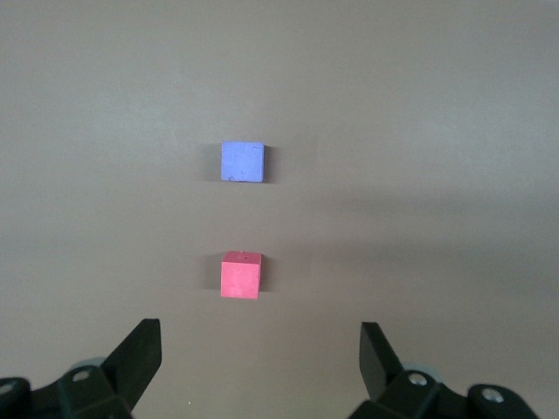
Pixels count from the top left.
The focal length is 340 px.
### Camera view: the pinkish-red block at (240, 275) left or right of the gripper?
left

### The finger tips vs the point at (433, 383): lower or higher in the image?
higher

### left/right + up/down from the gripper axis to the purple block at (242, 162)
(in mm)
left by 50 mm / up by 107 mm

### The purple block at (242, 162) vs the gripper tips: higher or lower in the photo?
higher

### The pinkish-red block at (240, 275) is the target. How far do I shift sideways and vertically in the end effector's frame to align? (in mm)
left by 56 mm / down by 69 mm

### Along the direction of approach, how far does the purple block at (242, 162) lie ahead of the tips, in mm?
358 mm

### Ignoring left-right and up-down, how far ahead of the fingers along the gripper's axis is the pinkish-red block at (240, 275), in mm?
369 mm

